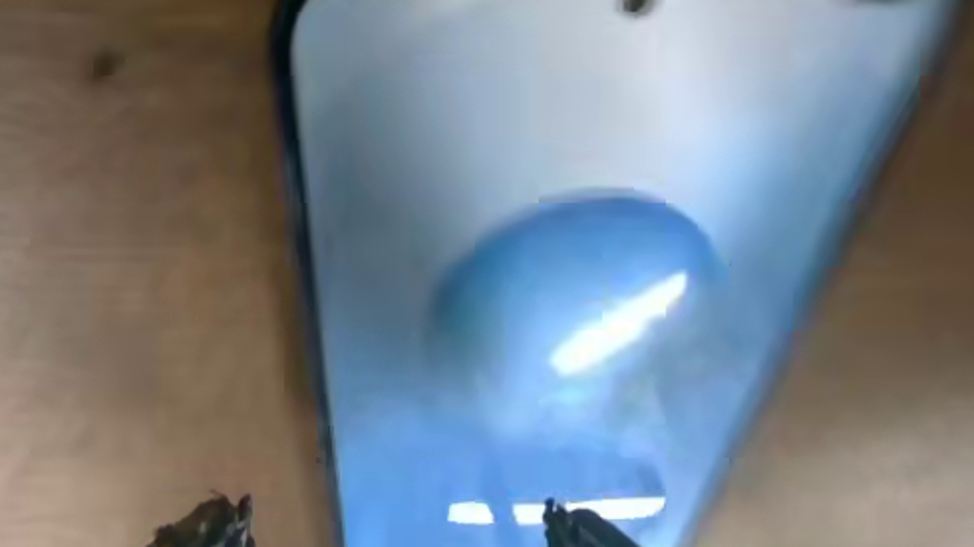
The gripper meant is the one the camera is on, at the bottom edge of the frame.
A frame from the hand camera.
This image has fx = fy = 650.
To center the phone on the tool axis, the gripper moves 1 in right and 2 in up.
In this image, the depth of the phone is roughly 3 in.
